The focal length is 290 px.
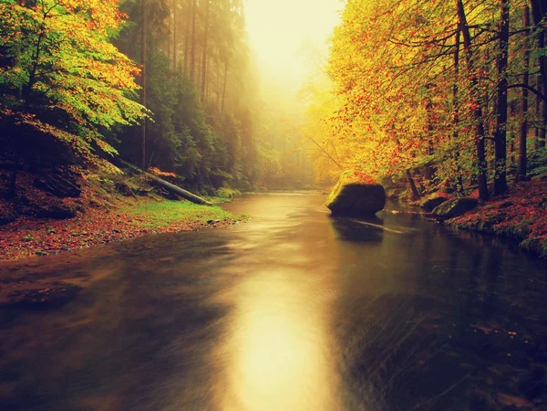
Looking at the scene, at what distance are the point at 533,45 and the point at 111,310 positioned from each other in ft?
49.7

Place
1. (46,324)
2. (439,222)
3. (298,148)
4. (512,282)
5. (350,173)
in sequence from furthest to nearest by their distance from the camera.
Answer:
1. (298,148)
2. (350,173)
3. (439,222)
4. (512,282)
5. (46,324)

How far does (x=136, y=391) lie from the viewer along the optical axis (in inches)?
111

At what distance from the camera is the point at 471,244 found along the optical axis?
9602mm

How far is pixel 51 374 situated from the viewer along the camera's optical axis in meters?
2.96

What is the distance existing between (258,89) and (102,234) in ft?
186

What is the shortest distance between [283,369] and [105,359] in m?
2.01

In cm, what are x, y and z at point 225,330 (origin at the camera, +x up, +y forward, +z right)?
(-177, 412, -68)

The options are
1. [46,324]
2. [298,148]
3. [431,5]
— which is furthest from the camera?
[298,148]

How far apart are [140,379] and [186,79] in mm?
26297

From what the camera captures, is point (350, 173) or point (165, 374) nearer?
point (165, 374)

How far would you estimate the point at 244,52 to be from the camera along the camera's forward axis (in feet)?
148

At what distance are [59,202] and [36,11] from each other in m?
5.57

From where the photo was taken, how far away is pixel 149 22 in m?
19.2

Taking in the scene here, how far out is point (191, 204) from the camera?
57.0 ft

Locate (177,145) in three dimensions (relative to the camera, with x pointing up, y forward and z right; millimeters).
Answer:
(4134, 20109, -6658)

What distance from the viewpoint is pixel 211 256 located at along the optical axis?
7.75 meters

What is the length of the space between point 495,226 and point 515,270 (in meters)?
4.86

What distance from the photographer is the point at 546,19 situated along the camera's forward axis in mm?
9602

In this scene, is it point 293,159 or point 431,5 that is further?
point 293,159

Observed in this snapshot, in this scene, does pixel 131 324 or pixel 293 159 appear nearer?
pixel 131 324

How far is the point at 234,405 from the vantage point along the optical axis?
2738mm

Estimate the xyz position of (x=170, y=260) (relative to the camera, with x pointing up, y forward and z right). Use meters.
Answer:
(-1.35, 7.11, -2.51)
